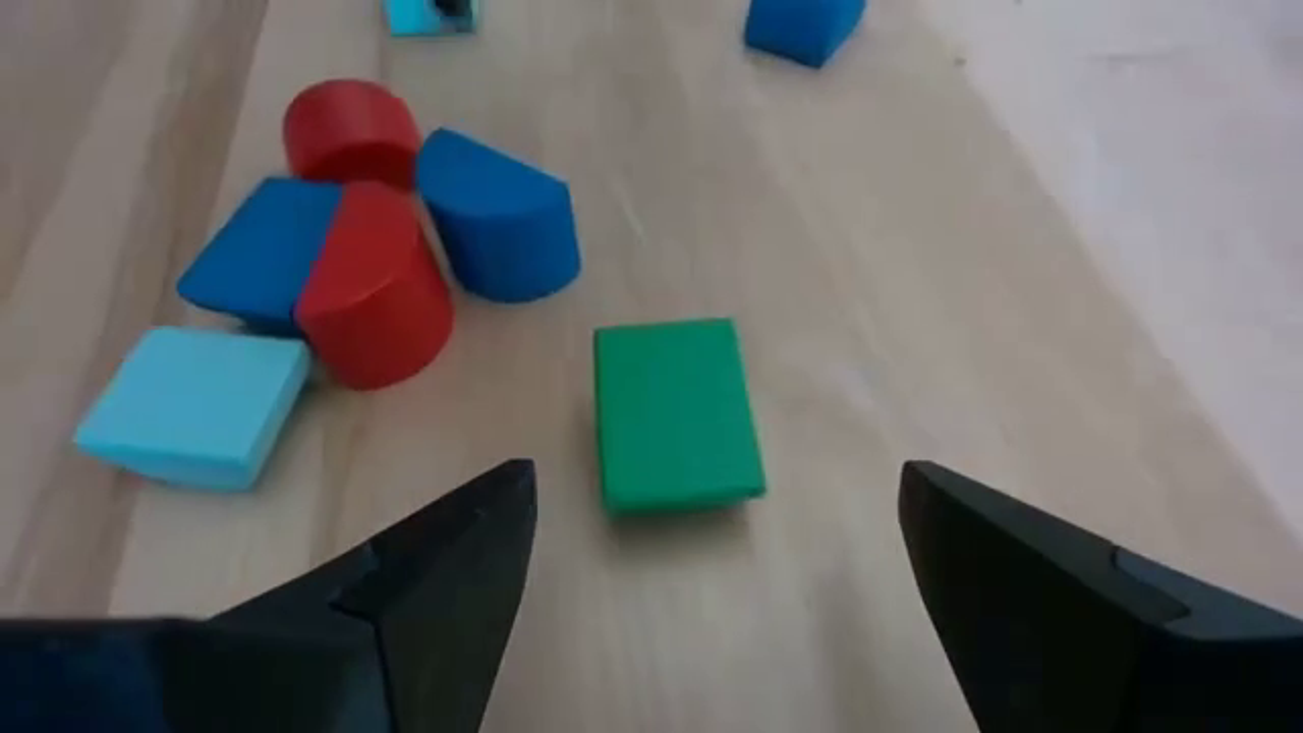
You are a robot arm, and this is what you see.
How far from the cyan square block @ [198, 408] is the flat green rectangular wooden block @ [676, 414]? 0.095m
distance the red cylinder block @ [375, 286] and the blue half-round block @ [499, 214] 0.030m
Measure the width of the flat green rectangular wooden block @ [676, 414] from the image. 0.029m
